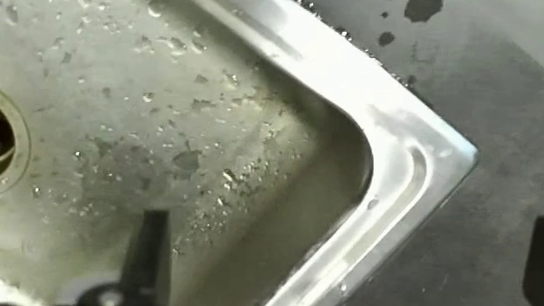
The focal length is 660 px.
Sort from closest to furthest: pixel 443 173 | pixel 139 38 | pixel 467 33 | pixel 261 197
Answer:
pixel 467 33 < pixel 443 173 < pixel 139 38 < pixel 261 197

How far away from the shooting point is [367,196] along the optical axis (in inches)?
16.85

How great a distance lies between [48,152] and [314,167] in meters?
0.23

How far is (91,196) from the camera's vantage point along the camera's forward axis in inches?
22.39

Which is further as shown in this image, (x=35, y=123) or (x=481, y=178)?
(x=35, y=123)

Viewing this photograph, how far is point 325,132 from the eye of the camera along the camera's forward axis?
0.51 metres

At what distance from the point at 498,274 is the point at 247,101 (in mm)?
227

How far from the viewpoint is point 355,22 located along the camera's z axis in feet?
1.25

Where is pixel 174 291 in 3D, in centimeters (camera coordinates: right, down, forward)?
(-9.0, 12.6, 59.9)

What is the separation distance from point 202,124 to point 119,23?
0.341 ft

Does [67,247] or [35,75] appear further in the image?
[67,247]

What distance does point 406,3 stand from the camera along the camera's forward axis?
37.9cm

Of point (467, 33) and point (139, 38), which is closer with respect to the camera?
point (467, 33)

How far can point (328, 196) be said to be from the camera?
1.539 ft

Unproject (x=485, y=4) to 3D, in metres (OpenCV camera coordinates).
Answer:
(0.417, -0.292, 1.341)

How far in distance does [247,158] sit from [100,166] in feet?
0.41

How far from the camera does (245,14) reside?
0.37m

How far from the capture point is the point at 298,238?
0.47m

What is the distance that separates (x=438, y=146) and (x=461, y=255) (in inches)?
3.51

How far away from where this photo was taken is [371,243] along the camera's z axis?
441 mm

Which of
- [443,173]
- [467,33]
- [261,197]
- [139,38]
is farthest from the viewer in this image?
[261,197]

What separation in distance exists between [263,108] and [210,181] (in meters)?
0.08

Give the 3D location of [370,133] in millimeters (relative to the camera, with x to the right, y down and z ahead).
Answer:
(60, -12, 410)
